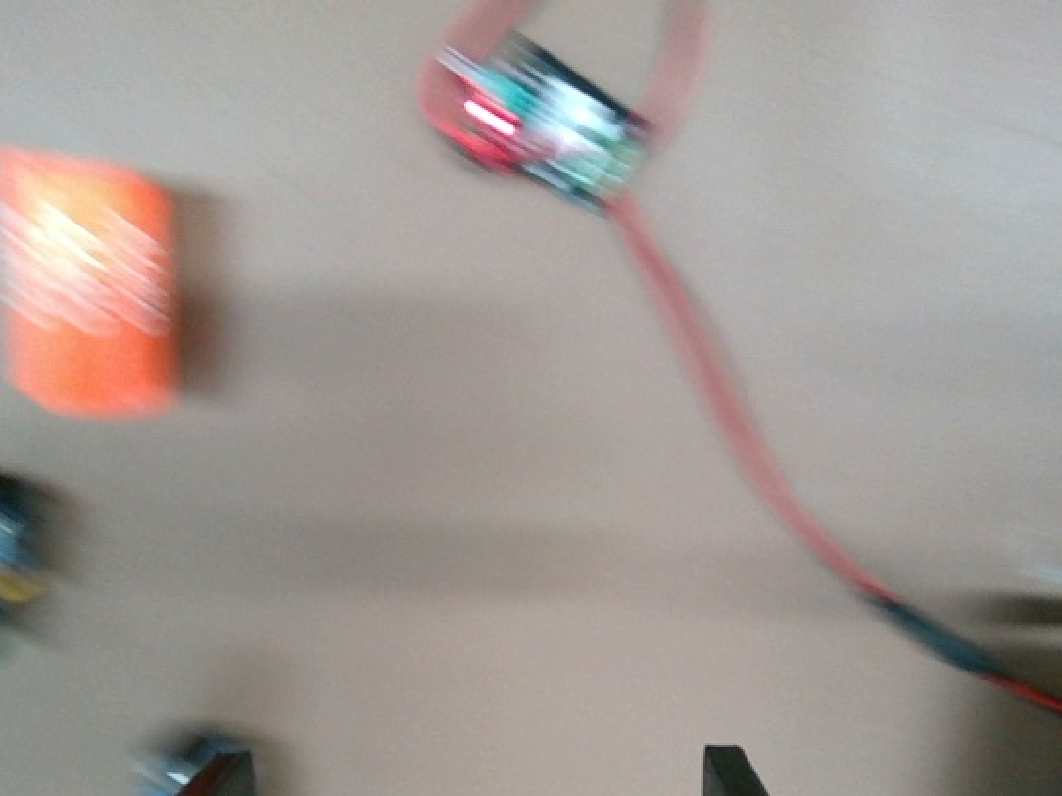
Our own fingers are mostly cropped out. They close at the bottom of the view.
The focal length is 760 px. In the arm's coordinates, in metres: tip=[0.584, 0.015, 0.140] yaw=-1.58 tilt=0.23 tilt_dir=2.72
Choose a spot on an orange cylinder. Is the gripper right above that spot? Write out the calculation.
Orange cylinder: at (83, 226)
Spot straight below the gripper: (539, 523)
Gap right in the image ≈ -0.145 m
Gap up in the image ≈ 0.117 m
Image right, in the arm's axes = (cos(yaw), sin(yaw)) = (cos(-1.58), sin(-1.58)) = (-0.009, -1.000)
Image up, in the arm's axes = (-sin(yaw), cos(yaw)) = (1.000, -0.009)
Move = gap right × image right + gap up × image up = -0.145 × (-0.009, -1.000) + 0.117 × (1.000, -0.009) = (0.118, 0.144) m
New position = tip + move = (0.584, 0.015) + (0.118, 0.144) = (0.702, 0.159) m
Distance to move = √(0.118² + 0.144²) = 0.186 m
Lined up (within 0.02 m)? 0.186 ≥ 0.02, so no
